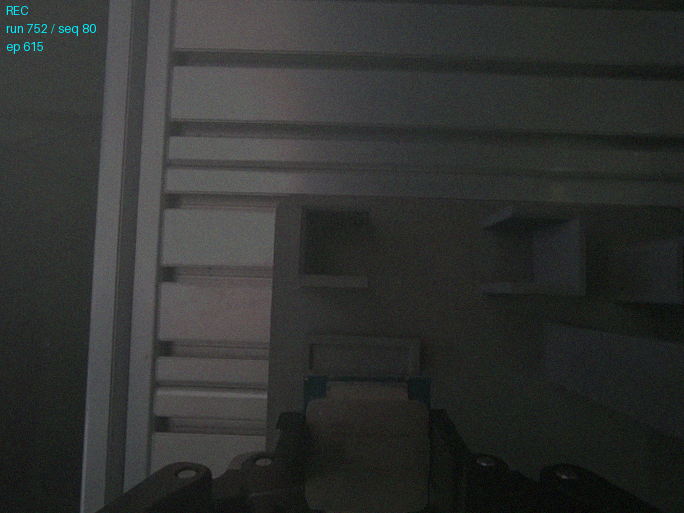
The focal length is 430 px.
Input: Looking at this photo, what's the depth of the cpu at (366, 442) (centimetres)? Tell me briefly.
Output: Roughly 15 centimetres from the viewpoint.
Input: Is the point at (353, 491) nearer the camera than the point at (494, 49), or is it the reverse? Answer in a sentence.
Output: That would be the point at (353, 491).
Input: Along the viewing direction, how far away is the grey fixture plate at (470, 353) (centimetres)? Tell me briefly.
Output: About 22 centimetres.
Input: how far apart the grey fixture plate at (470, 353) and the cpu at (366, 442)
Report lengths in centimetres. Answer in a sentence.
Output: It's about 9 centimetres.
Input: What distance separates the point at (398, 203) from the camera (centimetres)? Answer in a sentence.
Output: It's roughly 22 centimetres from the lens.
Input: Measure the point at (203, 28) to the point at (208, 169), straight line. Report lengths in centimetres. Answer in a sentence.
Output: That's roughly 8 centimetres.
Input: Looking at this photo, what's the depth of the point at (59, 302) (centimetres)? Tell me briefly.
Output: 108 centimetres from the camera.
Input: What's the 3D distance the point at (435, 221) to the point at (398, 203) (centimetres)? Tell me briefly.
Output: Around 2 centimetres, point to point.
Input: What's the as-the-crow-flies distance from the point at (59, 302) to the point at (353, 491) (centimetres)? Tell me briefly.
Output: Best guess: 118 centimetres.
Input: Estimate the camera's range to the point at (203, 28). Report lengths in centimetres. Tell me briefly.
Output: Depth: 23 centimetres.
